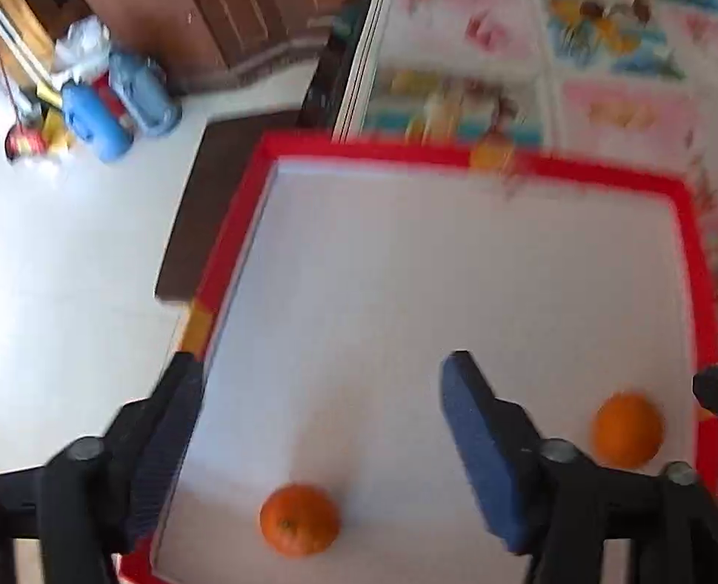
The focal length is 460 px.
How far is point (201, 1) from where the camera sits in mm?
1141

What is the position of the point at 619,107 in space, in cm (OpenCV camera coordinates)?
(19.6, -12.9, 27.7)

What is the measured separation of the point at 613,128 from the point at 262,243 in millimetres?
251

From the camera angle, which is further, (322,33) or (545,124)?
(322,33)

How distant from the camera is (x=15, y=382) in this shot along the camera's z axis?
112.3 cm

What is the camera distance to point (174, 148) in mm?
1412

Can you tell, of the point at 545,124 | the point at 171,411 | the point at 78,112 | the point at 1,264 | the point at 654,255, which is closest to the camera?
the point at 171,411

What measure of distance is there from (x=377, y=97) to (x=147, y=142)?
56.91 inches

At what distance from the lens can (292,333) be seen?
0.232 meters

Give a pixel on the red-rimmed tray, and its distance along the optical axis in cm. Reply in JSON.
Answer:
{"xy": [703, 276], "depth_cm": 19.3}

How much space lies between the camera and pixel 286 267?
9.74 inches

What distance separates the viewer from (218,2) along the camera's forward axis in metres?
1.172

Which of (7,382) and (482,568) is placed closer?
(482,568)

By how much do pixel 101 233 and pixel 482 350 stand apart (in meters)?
1.427

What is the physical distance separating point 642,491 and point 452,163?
0.215 m

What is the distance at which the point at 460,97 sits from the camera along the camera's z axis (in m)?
0.298

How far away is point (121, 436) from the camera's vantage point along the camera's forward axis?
7.6 centimetres

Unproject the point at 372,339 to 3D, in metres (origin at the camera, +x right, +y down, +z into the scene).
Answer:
(0.007, 0.024, 0.226)
